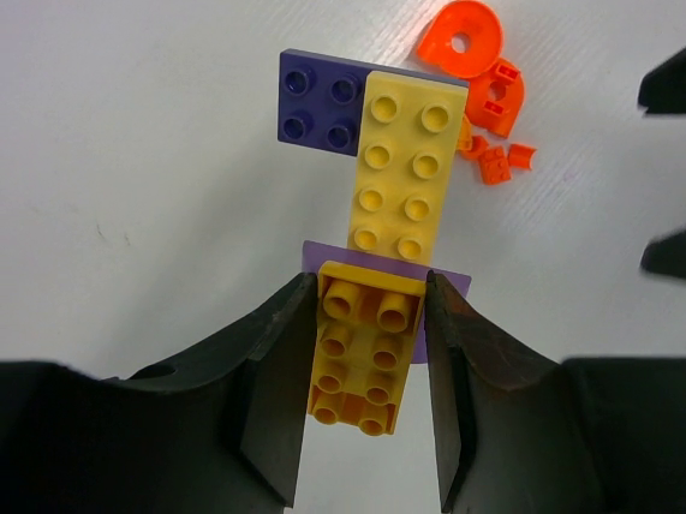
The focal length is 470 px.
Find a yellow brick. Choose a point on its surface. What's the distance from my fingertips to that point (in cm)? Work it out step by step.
Where the fingertips would meet: pixel (369, 283), depth ≈ 14.9 cm
Yellow brick: pixel (412, 114), depth ≈ 14.2 cm
Forward = object depth − fingertip depth = 14.2 − 14.9 = -0.7 cm
Right of the fingertips ≈ 1.3 cm
Down from the fingertips ≈ -5.2 cm
Distance = √(forward² + right² + down²) = √((-0.7)² + 1.3² + (-5.2)²) = 5.4 cm
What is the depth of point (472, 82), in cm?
30.4
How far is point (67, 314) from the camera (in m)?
0.30
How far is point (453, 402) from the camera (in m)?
0.08
